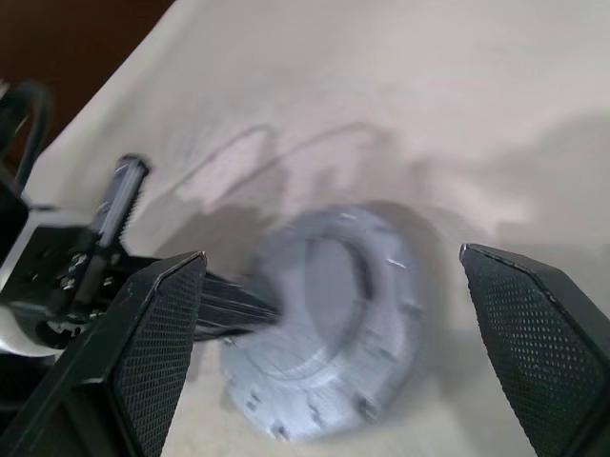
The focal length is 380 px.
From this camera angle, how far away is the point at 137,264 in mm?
154

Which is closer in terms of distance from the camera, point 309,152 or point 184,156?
point 309,152

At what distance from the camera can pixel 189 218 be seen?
11.13 inches

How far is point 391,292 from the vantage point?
0.461 feet

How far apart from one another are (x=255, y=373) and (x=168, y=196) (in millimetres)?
203

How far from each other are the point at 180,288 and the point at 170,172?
10.69 inches

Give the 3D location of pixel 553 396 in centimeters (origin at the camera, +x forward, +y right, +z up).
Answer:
(6.6, 4.4, -2.9)

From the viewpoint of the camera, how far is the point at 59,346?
0.148 m

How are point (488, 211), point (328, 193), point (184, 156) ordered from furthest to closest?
point (184, 156) > point (328, 193) > point (488, 211)

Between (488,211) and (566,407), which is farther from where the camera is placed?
(488,211)

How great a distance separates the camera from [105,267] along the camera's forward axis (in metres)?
0.148

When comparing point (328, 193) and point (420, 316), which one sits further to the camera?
point (328, 193)

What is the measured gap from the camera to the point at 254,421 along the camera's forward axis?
15.3cm

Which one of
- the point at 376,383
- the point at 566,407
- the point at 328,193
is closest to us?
the point at 566,407

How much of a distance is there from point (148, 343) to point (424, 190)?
0.145m

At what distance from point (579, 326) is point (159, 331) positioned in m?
0.073

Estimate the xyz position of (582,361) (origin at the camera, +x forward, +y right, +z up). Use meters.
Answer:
(0.059, 0.045, -0.021)

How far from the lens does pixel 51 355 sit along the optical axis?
0.153 m

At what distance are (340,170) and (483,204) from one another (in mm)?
83

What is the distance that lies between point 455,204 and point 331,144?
0.093 metres

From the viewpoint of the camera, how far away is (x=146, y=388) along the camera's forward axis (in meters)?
0.066

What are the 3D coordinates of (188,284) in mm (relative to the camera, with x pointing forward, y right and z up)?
(89, -26, -13)

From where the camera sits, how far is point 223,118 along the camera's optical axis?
1.065 feet
